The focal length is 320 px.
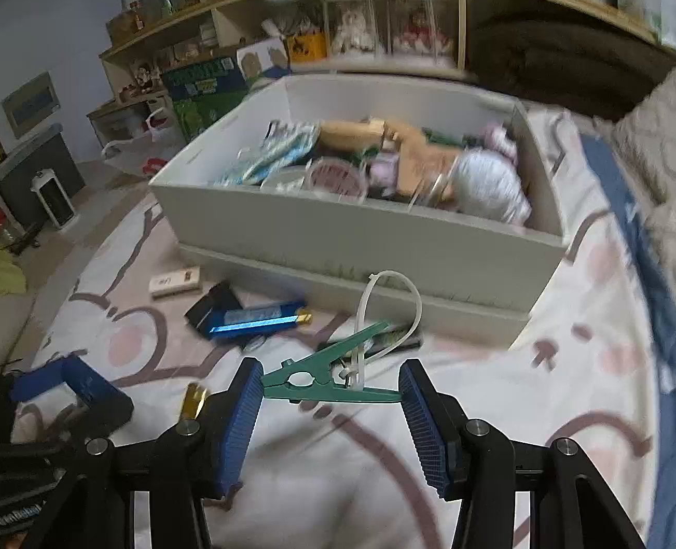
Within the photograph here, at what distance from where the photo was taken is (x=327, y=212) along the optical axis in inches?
7.48

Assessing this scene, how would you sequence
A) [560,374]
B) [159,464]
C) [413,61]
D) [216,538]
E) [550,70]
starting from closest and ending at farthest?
[159,464] → [216,538] → [560,374] → [550,70] → [413,61]

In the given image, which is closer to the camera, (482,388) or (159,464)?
(159,464)

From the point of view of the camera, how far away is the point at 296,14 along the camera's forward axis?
73.4 centimetres

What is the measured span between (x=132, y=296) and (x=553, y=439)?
1.328ft

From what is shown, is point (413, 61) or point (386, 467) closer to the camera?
point (386, 467)

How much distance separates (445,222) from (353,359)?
0.09 metres

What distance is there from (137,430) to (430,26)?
3.114ft

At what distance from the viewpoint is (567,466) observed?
5.1 cm

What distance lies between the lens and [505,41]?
47.3 centimetres

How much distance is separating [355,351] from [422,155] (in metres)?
0.19

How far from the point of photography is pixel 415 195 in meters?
0.22

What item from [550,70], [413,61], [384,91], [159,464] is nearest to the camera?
[159,464]

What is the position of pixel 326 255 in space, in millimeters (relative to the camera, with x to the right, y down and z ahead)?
(-8, -13, 220)

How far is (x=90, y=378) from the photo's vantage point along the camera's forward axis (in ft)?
0.49

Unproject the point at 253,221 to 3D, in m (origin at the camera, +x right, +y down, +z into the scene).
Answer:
(-0.059, -0.038, 0.218)

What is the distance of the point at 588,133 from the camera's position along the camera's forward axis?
45.0cm

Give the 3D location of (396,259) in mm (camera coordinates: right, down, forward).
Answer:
(37, -10, 200)

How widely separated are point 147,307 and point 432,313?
0.876 feet

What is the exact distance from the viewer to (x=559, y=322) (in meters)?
0.23

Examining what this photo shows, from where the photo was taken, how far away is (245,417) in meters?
0.09

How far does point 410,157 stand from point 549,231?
0.430 ft

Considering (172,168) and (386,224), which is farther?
(172,168)
